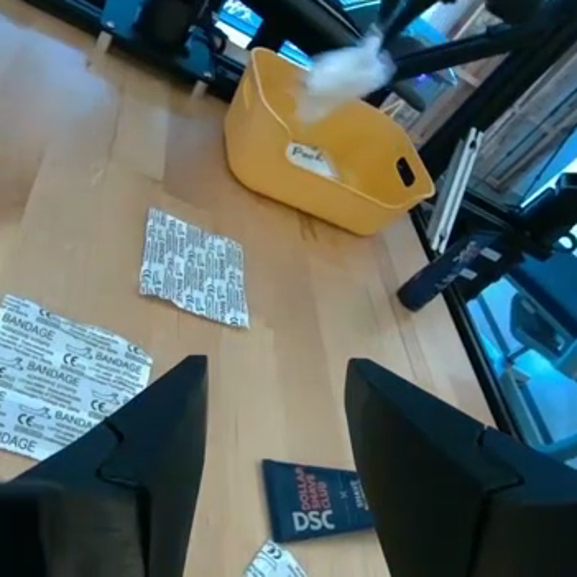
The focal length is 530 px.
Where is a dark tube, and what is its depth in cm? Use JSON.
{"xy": [318, 498], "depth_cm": 30.4}
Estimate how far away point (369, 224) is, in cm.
53.1
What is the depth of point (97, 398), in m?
0.285
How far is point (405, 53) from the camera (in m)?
0.580
